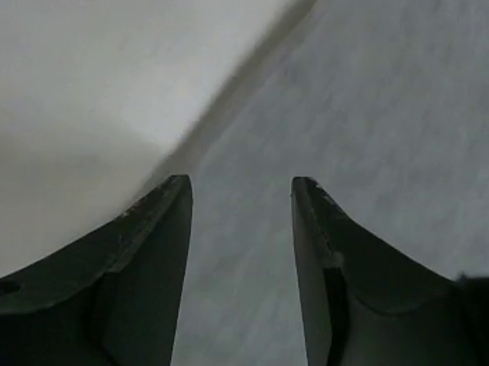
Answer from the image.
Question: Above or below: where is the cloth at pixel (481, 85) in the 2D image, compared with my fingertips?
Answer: above

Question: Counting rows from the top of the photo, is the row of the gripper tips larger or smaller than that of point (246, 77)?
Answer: larger

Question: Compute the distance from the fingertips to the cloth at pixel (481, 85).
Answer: 0.165m

